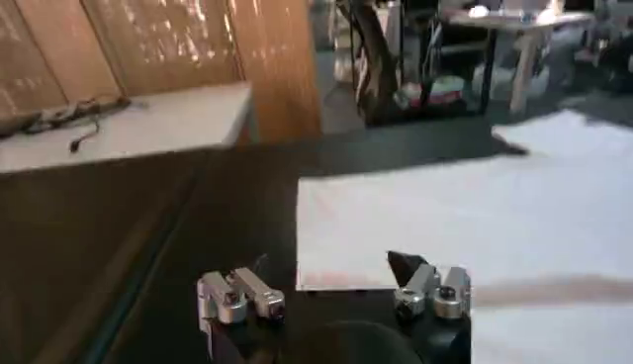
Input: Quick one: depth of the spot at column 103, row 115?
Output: The spot at column 103, row 115 sits about 107.1 cm away.
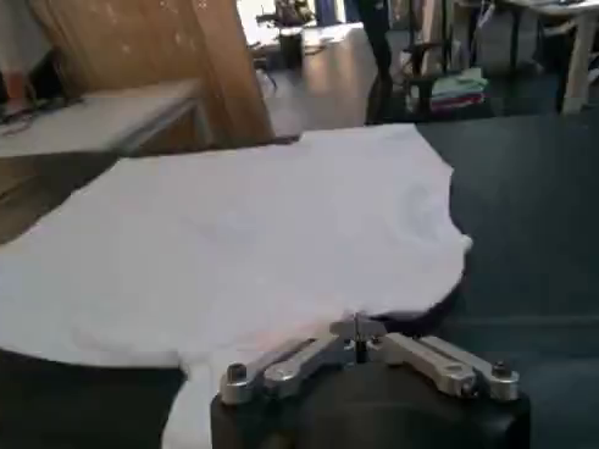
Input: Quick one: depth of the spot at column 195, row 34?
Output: The spot at column 195, row 34 sits about 151.3 cm away.
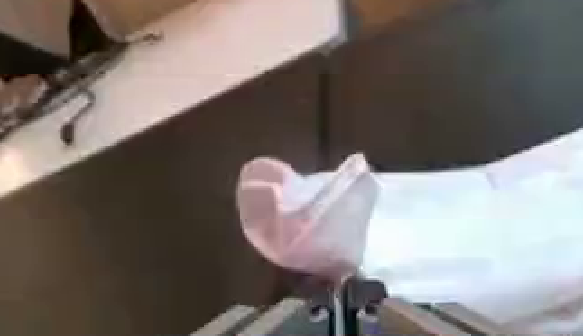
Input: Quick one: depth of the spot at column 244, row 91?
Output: The spot at column 244, row 91 sits about 60.5 cm away.
